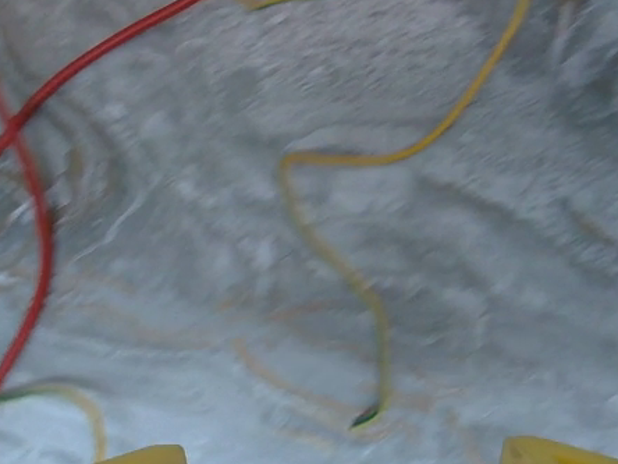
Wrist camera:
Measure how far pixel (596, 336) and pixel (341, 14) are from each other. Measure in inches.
About 4.7 in

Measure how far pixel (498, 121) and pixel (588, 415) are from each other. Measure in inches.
About 3.4 in

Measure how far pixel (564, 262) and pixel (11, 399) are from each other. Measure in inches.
About 6.8 in

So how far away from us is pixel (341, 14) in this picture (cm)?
About 16.5 cm

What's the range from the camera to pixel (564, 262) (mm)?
About 150 mm

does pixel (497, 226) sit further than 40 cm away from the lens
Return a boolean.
False

